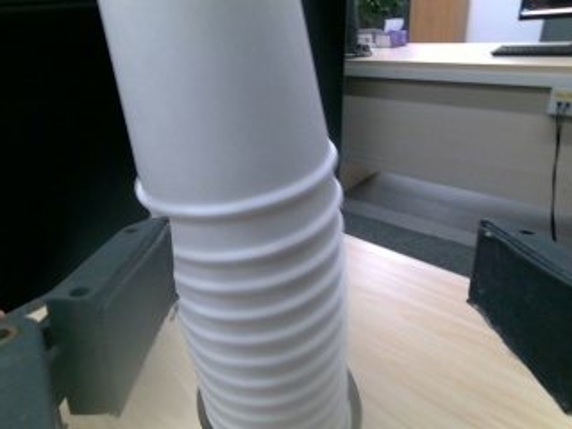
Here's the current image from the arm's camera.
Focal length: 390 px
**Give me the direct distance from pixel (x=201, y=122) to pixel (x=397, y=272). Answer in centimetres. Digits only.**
44.9

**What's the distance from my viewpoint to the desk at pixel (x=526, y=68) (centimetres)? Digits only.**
127.0

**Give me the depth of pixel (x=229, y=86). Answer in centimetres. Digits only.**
12.9

